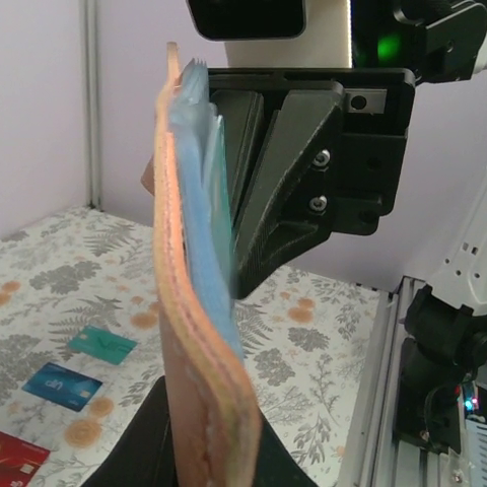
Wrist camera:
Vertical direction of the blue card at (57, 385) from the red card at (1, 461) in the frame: up
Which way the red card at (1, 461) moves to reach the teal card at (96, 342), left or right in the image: right.
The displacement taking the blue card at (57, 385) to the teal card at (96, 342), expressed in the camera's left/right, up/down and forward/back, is 0.033 meters right, 0.036 meters up and 0.075 meters forward.
